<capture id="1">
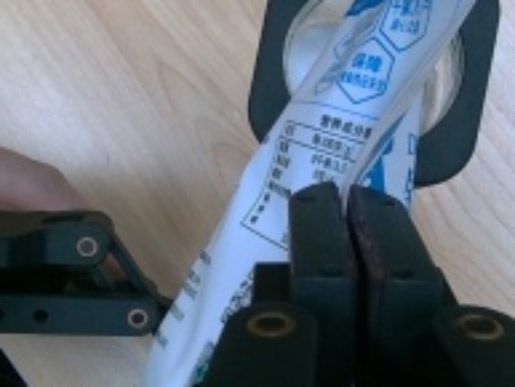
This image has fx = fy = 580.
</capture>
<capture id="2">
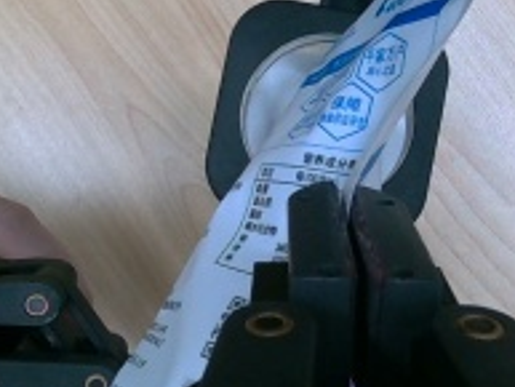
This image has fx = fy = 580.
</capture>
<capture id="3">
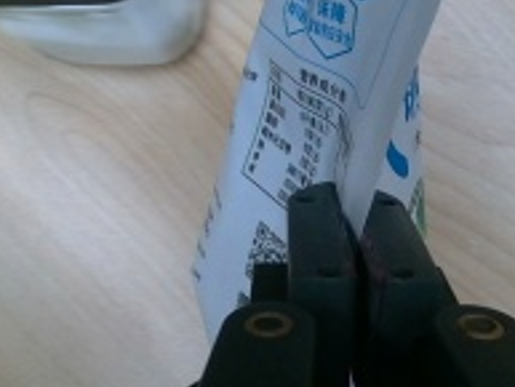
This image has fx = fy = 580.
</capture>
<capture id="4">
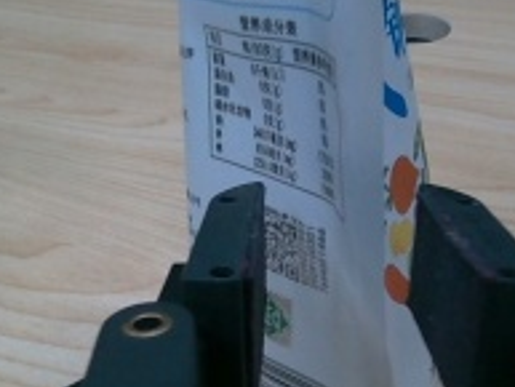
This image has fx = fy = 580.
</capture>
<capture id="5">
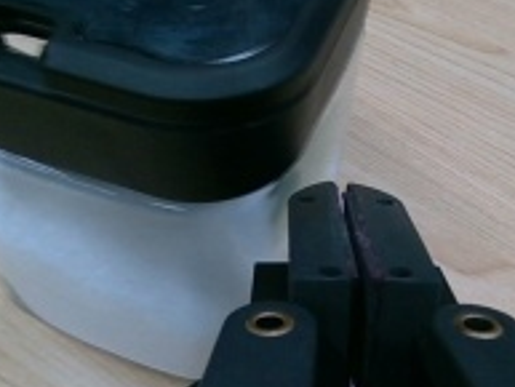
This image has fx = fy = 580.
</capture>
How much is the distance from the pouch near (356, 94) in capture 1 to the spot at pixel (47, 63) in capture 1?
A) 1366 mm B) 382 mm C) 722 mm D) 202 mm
D)
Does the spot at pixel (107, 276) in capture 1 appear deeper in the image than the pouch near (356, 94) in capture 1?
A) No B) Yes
B)
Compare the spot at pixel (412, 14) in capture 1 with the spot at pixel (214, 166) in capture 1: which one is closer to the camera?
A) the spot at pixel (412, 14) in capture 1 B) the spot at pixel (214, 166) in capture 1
A)
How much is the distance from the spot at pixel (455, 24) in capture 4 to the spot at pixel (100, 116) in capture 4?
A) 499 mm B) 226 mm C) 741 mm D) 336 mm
B)
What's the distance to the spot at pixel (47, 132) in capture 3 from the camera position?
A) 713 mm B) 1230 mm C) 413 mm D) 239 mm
D)
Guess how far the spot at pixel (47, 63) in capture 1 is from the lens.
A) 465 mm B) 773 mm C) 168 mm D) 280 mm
D)
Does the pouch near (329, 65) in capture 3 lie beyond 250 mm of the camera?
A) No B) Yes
A)
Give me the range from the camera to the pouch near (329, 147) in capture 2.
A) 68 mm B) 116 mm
B)
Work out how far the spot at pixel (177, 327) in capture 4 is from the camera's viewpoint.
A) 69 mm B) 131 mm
A)
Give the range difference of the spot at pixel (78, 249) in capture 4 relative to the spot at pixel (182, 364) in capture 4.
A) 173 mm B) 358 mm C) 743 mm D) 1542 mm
A)
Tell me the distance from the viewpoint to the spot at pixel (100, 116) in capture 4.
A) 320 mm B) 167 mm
A)
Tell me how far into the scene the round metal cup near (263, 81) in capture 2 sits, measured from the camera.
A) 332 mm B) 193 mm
B)
